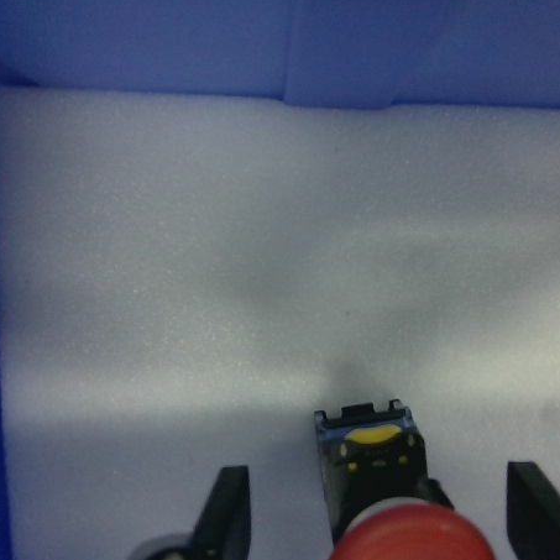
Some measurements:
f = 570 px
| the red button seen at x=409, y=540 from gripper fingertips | 4 centimetres |
